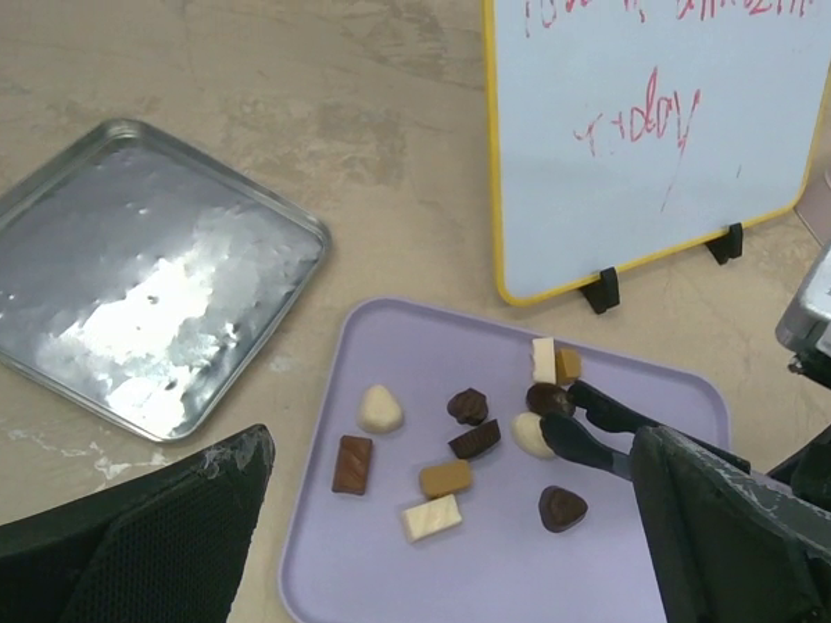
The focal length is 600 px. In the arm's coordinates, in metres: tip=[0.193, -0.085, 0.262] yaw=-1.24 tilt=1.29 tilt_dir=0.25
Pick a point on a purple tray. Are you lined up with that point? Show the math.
Purple tray: pixel (505, 590)
Where the gripper would land, going straight down: (373, 550)
Offset right in the image ≈ 0.085 m
Offset up in the image ≈ -0.022 m
Image right, in the arm's axes = (cos(yaw), sin(yaw)) = (cos(-1.24), sin(-1.24)) = (0.325, -0.946)
Image up, in the arm's axes = (-sin(yaw), cos(yaw)) = (0.946, 0.325)
Move = offset right · image right + offset up · image up = 0.085 · (0.325, -0.946) + (-0.022) · (0.946, 0.325) = (0.007, -0.088) m
New position = tip + move = (0.193, -0.085) + (0.007, -0.088) = (0.200, -0.173) m
Distance to move = √(0.007² + (-0.088)²) = 0.088 m
Lined up (within 0.02 m)? 0.088 ≥ 0.02, so no
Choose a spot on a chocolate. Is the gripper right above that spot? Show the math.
Chocolate: pixel (476, 440)
Where the gripper would land, going straight down: (373, 550)
Offset right in the image ≈ 0.060 m
Offset up in the image ≈ 0.069 m
Image right, in the arm's axes = (cos(yaw), sin(yaw)) = (cos(-1.24), sin(-1.24)) = (0.325, -0.946)
Image up, in the arm's axes = (-sin(yaw), cos(yaw)) = (0.946, 0.325)
Move = offset right · image right + offset up · image up = 0.060 · (0.325, -0.946) + 0.069 · (0.946, 0.325) = (0.085, -0.034) m
New position = tip + move = (0.193, -0.085) + (0.085, -0.034) = (0.278, -0.119) m
Distance to move = √(0.085² + (-0.034)²) = 0.092 m
Lined up (within 0.02 m)? 0.092 ≥ 0.02, so no
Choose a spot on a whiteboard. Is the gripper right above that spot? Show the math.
Whiteboard: pixel (656, 93)
Where the gripper would land, going straight down: (373, 550)
Offset right in the image ≈ 0.159 m
Offset up in the image ≈ 0.297 m
Image right, in the arm's axes = (cos(yaw), sin(yaw)) = (cos(-1.24), sin(-1.24)) = (0.325, -0.946)
Image up, in the arm's axes = (-sin(yaw), cos(yaw)) = (0.946, 0.325)
Move = offset right · image right + offset up · image up = 0.159 · (0.325, -0.946) + 0.297 · (0.946, 0.325) = (0.333, -0.054) m
New position = tip + move = (0.193, -0.085) + (0.333, -0.054) = (0.526, -0.139) m
Distance to move = √(0.333² + (-0.054)²) = 0.337 m
Lined up (within 0.02 m)? 0.337 ≥ 0.02, so no
